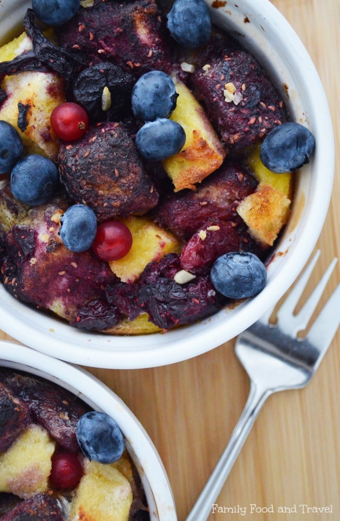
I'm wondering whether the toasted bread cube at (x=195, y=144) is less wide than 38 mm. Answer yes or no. yes
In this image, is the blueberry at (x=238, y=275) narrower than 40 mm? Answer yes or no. yes
